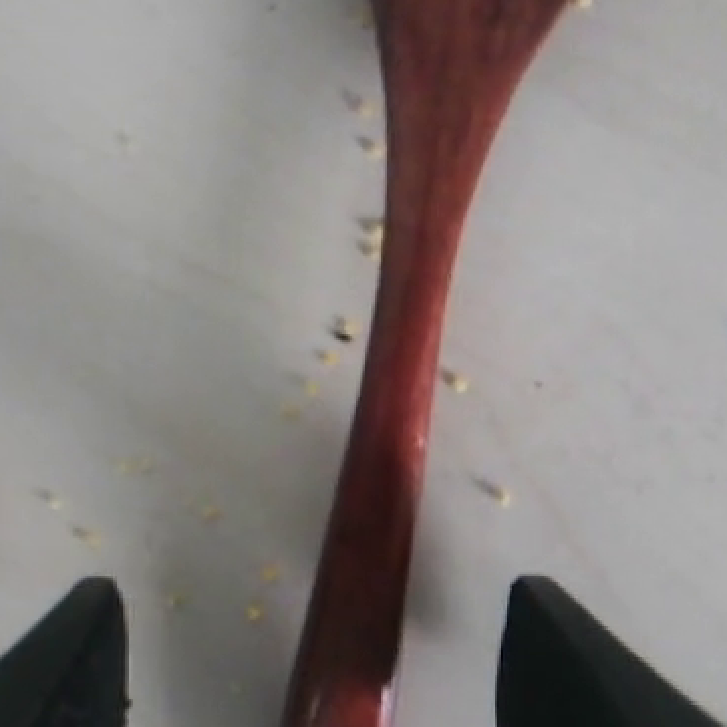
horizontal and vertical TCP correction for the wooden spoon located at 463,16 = Right 0.02 m / up 0.07 m
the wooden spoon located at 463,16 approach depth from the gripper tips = 0.02 m
